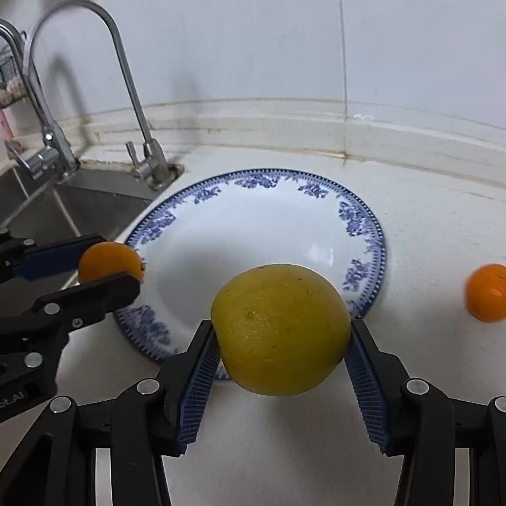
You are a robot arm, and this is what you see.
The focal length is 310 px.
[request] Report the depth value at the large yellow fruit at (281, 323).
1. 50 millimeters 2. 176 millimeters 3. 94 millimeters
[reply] 3
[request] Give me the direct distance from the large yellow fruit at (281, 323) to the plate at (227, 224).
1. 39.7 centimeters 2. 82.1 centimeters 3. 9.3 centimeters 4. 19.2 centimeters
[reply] 4
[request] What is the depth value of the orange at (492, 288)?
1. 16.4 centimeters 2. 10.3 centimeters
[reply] 1
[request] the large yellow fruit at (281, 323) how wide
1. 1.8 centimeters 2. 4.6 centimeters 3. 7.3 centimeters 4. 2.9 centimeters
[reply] 2
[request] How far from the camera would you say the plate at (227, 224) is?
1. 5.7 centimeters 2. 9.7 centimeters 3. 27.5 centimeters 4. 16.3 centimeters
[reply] 3
